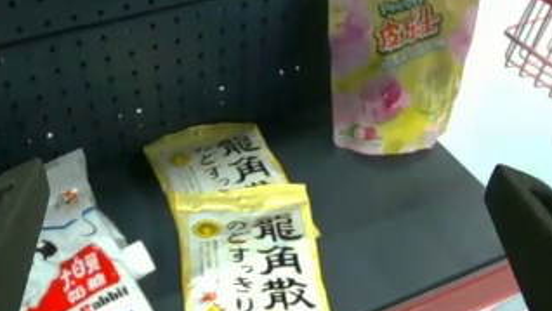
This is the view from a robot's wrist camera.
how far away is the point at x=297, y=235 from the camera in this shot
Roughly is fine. Somewhere near 21 in.
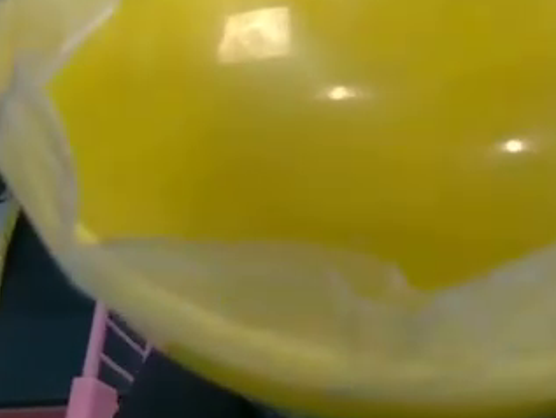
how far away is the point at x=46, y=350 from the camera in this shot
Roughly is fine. Somewhere near 23 in.
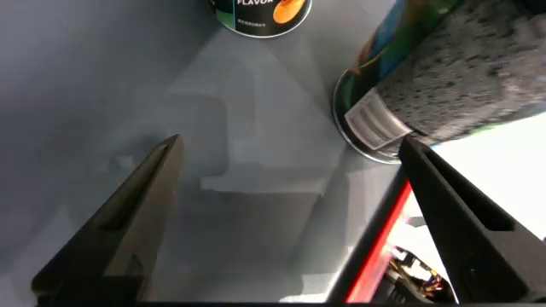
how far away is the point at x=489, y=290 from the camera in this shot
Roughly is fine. Somewhere near 3 in.
